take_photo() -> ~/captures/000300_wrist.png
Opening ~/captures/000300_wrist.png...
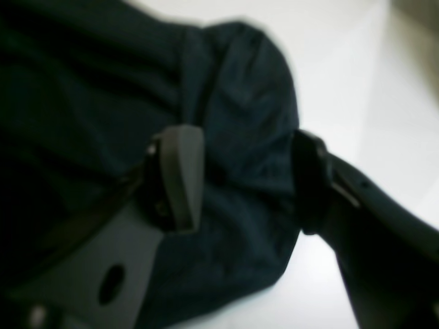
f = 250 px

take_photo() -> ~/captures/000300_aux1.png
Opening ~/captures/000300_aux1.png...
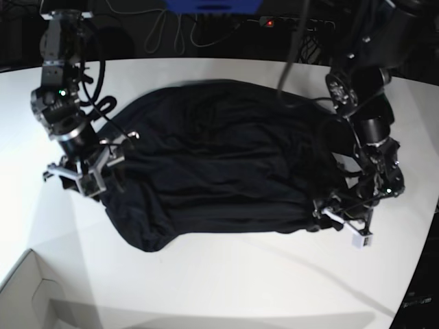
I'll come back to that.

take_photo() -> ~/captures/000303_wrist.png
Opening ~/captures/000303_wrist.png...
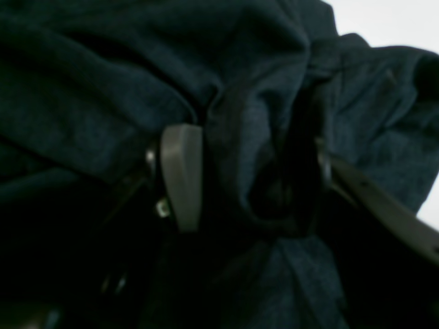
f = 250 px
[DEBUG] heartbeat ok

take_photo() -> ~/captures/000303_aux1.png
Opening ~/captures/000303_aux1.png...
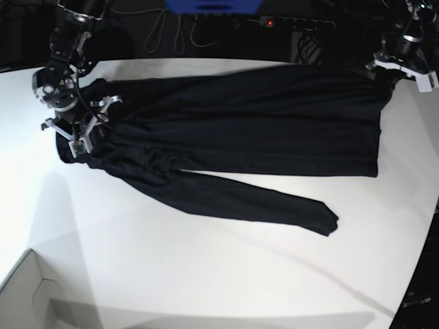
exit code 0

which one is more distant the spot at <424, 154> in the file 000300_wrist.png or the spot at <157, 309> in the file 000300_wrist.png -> the spot at <424, 154> in the file 000300_wrist.png
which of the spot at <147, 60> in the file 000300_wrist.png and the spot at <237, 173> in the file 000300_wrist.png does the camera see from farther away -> the spot at <147, 60> in the file 000300_wrist.png
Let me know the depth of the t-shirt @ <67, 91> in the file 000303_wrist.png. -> 105 millimeters
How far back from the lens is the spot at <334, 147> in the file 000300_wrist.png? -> 292 millimeters
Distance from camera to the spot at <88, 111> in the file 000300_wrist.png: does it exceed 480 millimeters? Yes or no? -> no
